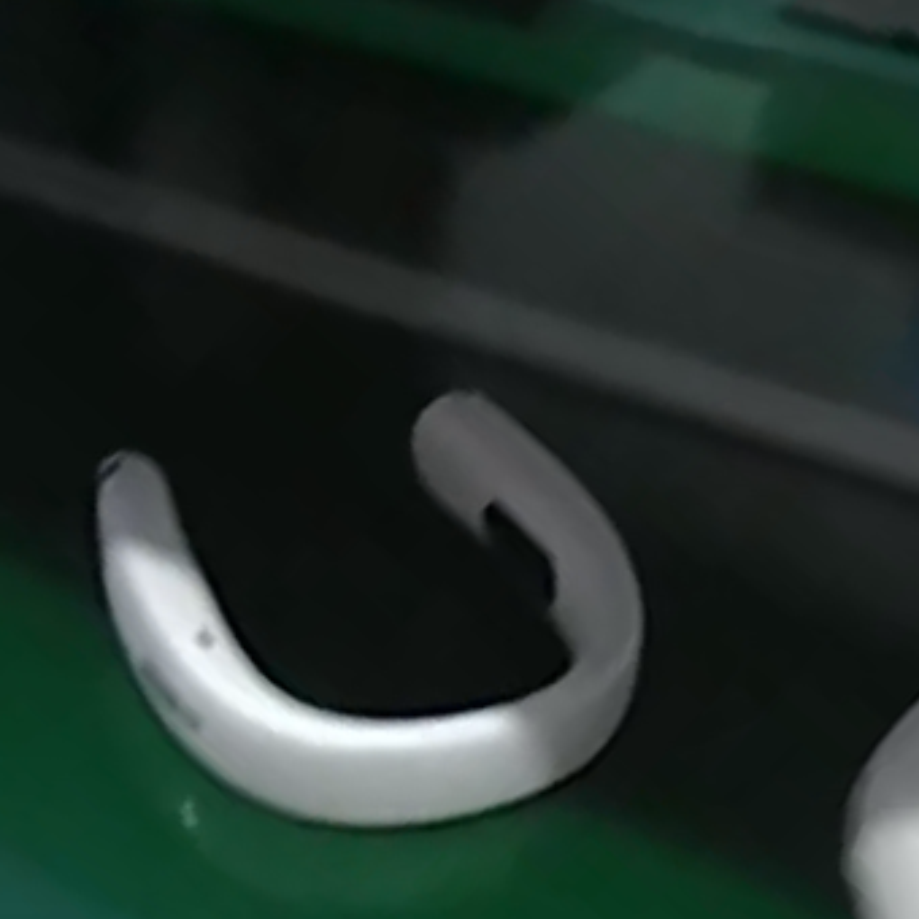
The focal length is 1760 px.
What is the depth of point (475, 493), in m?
0.65
